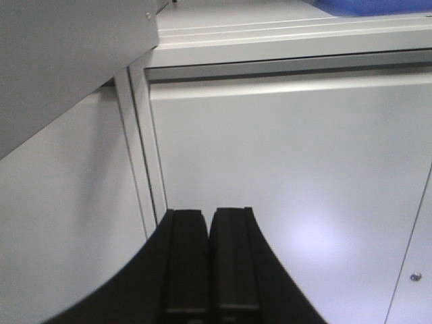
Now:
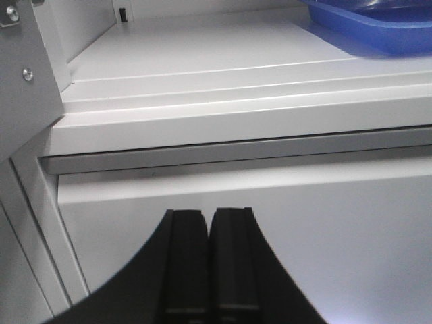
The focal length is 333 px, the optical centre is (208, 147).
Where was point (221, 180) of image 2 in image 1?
[247, 87]
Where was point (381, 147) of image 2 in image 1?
[343, 66]
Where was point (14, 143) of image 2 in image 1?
[142, 50]
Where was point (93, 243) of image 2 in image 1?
[168, 128]
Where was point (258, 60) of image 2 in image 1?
[273, 20]
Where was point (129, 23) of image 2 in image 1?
[177, 4]
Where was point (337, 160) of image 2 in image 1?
[317, 75]
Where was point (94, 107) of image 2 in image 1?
[174, 41]
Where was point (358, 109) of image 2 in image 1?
[327, 40]
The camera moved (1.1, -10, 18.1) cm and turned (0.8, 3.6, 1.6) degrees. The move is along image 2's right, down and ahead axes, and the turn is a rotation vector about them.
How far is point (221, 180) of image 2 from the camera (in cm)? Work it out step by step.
Match in image 1: (247, 87)
Lens distortion: small
Corrected for the turn = (247, 87) rotated by (-0.8, -3.6, -1.6) degrees = (224, 91)
Disparity in y = 91 - 180 = -89 px
Pixels from centre = 91 - 147 = -56 px
Depth = (focal length * move down - pixels from centre * move ahead) / disparity = (333 * (-10) - (-56) * 18.1) / (-89) = (-3330 - (-1013.6)) / (-89) = -2316.4 / (-89) = 26.0 cm
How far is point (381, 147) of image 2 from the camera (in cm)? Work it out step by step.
Match in image 1: (343, 66)
Lens distortion: small
Corrected for the turn = (343, 66) rotated by (-0.8, -3.6, -1.6) degrees = (317, 69)
Disparity in y = 69 - 147 = -78 px
Pixels from centre = 69 - 147 = -78 px
Depth = (focal length * move down - pixels from centre * move ahead) / disparity = (333 * (-10) - (-78) * 18.1) / (-78) = (-3330 - (-1411.8)) / (-78) = -1918.2 / (-78) = 24.6 cm
